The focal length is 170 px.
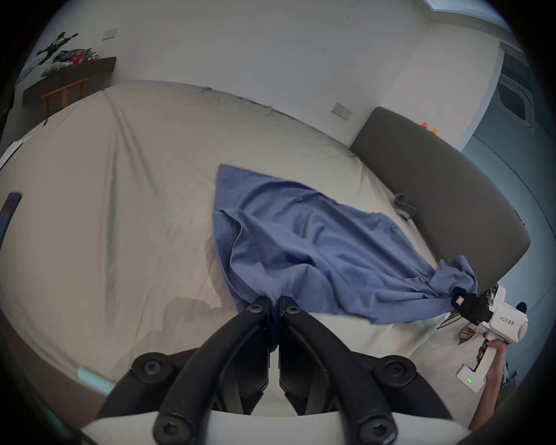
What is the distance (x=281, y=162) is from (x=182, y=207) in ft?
1.084

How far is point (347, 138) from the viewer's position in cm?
137.8

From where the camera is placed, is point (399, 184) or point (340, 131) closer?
point (399, 184)

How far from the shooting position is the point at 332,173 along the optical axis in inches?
24.42

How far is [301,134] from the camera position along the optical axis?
870 mm

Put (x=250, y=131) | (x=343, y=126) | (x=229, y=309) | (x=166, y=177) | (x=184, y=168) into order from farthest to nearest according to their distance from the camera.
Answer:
(x=343, y=126) → (x=250, y=131) → (x=184, y=168) → (x=166, y=177) → (x=229, y=309)

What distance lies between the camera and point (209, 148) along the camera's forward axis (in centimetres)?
38.0

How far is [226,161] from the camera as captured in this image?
369 millimetres

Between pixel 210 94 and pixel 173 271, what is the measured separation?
3.693ft

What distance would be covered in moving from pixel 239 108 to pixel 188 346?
99.3cm

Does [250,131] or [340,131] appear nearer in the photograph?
[250,131]

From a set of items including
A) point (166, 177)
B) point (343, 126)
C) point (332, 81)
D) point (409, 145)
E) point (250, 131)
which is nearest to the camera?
point (166, 177)

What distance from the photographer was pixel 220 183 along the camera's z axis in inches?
12.01

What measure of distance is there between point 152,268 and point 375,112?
5.586ft

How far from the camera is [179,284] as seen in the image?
167 mm

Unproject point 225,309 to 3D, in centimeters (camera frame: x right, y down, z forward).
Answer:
(-6.0, 9.9, 17.3)

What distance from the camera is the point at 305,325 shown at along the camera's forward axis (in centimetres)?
7.1

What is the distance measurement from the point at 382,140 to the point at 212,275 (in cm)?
139.5

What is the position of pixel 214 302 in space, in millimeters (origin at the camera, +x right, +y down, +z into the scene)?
(-72, 91, 173)

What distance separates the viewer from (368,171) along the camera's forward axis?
1.041 m

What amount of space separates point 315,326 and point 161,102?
34.03 inches

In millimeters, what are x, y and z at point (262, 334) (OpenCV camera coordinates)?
(-8, 57, 75)

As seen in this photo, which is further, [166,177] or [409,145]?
[409,145]
